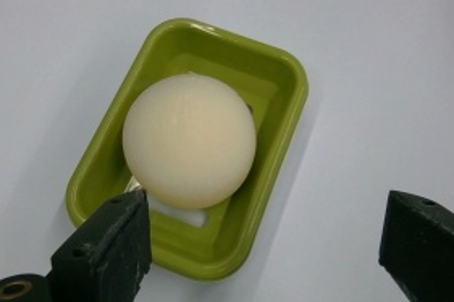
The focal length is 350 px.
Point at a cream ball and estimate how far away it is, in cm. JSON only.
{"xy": [189, 141], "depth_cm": 16.5}
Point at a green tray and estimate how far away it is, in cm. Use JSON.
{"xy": [273, 62], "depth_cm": 19.4}
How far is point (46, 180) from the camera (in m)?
0.204
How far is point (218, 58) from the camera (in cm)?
20.8
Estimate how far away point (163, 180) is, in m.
0.166
